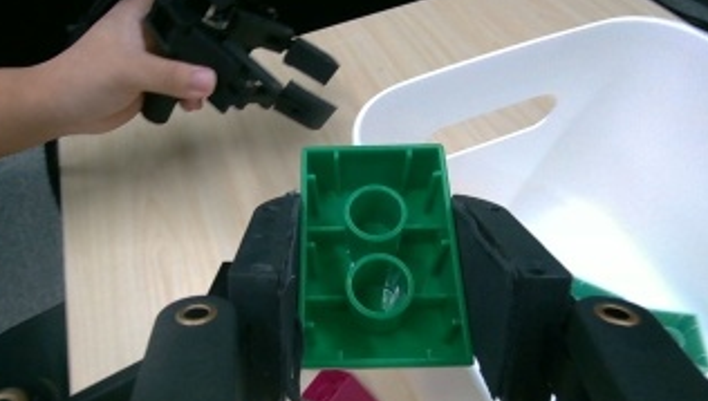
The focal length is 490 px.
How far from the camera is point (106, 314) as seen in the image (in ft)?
1.048

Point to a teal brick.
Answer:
[682,334]

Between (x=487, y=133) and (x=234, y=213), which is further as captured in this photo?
(x=487, y=133)

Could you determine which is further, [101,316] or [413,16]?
[413,16]

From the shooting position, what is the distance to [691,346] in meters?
0.265

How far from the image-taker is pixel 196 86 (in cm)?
29.8

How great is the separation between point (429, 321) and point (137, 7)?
30.9 cm

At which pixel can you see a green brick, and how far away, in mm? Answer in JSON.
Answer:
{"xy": [379, 258], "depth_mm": 93}

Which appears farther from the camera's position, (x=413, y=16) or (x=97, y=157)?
(x=413, y=16)

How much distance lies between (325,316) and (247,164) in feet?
1.039

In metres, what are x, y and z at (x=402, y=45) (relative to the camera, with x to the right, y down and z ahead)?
(0.047, -0.153, 0.484)

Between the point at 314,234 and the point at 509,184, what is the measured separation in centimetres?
24.5

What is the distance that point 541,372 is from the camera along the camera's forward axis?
3.06 inches

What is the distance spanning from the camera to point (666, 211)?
0.921ft

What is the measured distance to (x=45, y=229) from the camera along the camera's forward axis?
1123 mm

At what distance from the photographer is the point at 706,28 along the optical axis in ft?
4.658

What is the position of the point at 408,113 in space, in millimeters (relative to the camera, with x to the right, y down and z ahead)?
(26, -42, 234)

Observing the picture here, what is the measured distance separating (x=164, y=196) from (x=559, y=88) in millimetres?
290

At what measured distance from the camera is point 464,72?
232 millimetres
